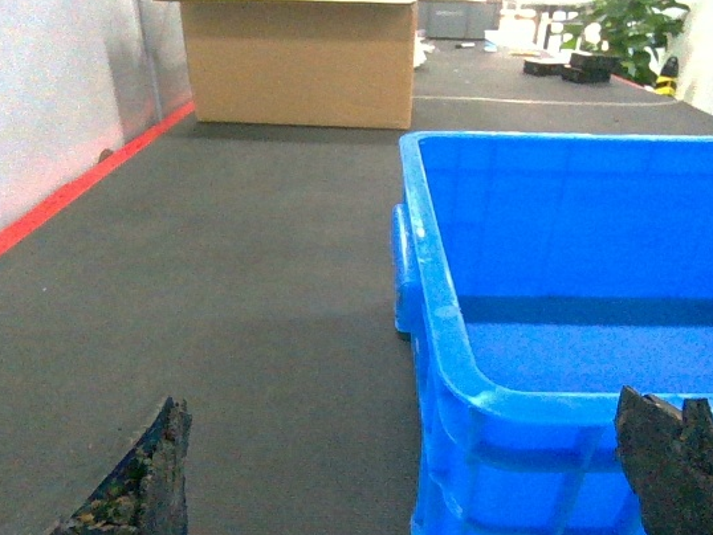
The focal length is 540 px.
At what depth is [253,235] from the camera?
0.692 m

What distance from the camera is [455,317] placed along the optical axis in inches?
8.77

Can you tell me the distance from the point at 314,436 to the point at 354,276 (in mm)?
245

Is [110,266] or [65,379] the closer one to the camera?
[65,379]

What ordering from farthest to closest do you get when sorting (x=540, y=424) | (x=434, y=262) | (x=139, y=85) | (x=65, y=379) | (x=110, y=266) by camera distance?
(x=139, y=85) > (x=110, y=266) > (x=65, y=379) > (x=434, y=262) > (x=540, y=424)

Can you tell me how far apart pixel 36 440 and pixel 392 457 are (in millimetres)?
253

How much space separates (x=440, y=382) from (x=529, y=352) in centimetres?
28.1

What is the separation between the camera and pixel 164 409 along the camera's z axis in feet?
0.298

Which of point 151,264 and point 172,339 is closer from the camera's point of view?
point 172,339

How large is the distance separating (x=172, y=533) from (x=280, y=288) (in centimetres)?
48.7

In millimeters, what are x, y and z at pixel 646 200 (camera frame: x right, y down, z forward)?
(256, -59, 472)

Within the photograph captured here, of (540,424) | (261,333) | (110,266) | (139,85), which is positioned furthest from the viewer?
(139,85)

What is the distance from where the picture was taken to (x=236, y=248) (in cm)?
65.9

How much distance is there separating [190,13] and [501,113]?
2.444 ft

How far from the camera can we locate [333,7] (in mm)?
1055

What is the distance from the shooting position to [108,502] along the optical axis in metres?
0.074

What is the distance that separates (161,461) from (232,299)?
1.552 feet

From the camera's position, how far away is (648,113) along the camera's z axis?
1.382 m

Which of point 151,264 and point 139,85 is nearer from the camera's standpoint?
point 151,264

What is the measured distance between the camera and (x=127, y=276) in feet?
1.943

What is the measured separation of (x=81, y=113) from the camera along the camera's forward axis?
36.38 inches

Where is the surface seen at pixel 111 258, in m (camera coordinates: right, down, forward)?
(-0.285, -0.010, 0.629)

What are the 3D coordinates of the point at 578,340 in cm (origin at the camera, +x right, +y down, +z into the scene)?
(19.6, 6.5, 46.6)
